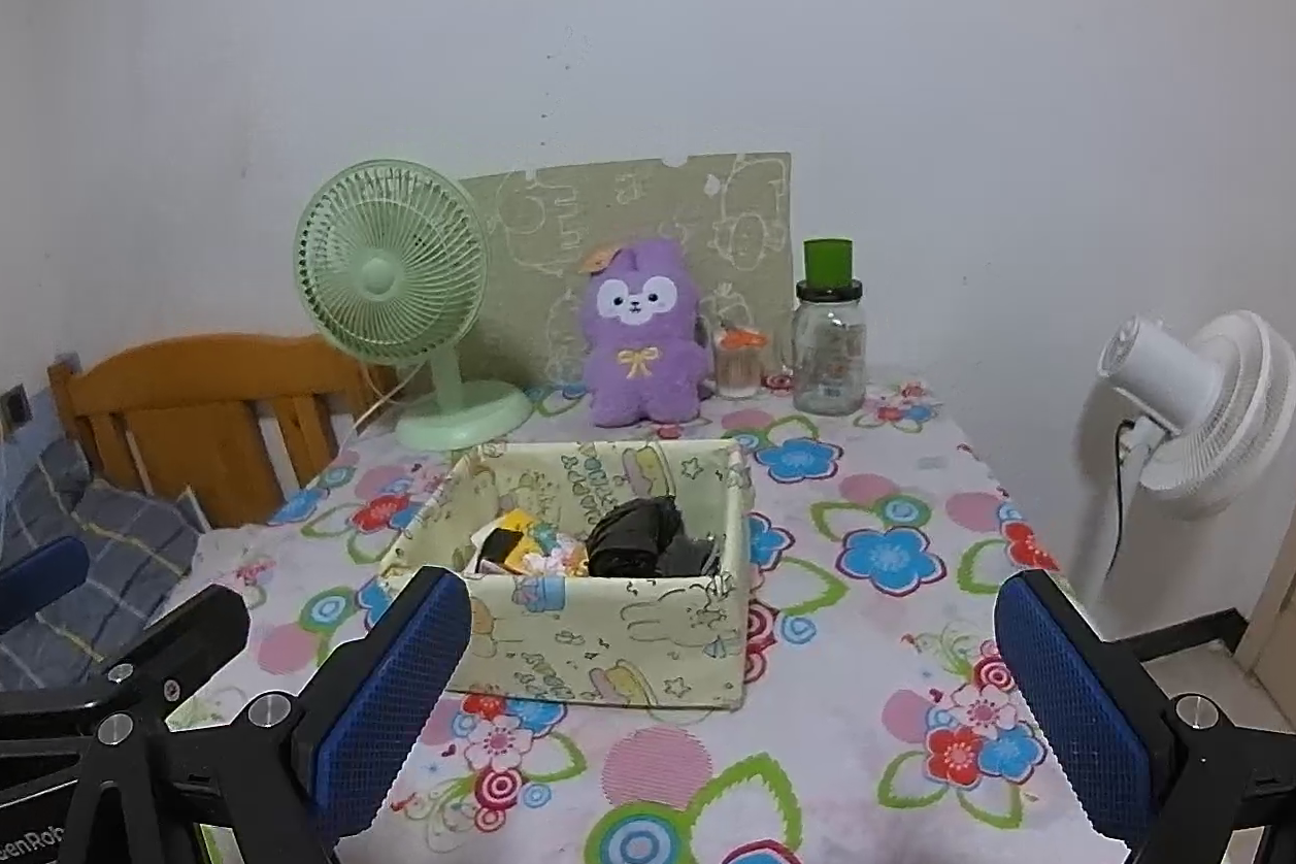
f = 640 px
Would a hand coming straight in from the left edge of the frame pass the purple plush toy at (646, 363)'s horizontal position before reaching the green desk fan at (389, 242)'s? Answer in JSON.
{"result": "no"}
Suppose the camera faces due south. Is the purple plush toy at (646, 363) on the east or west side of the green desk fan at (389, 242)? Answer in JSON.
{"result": "west"}
